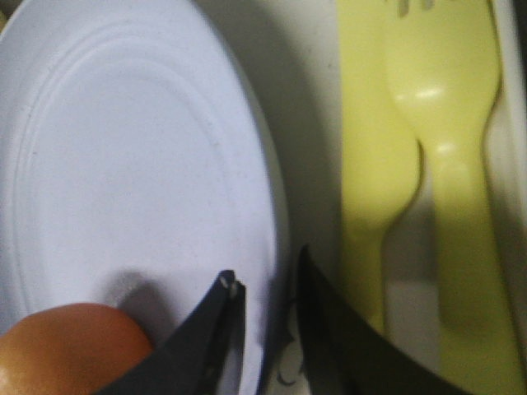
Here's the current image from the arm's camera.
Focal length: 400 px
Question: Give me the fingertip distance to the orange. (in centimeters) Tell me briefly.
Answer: About 7.6 centimetres straight-line.

